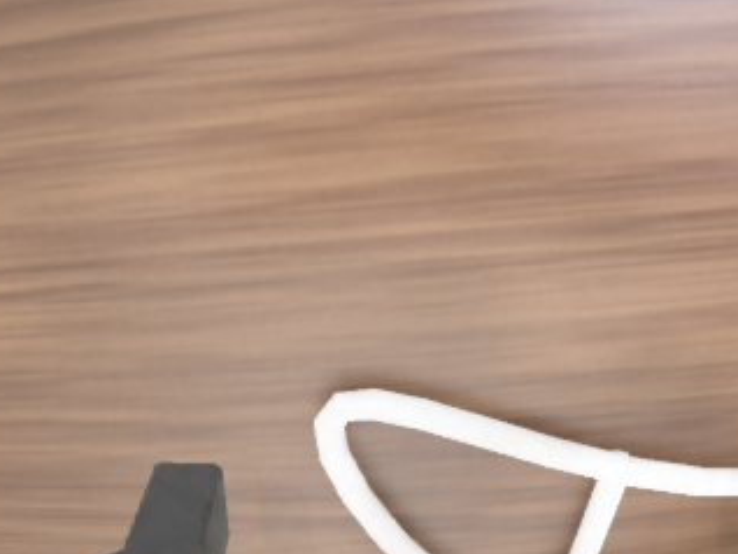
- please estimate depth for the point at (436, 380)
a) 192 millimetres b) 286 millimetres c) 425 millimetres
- a
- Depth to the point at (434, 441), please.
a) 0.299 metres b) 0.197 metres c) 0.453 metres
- b
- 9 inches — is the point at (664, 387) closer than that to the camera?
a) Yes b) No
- a
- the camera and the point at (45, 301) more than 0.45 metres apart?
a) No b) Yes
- a
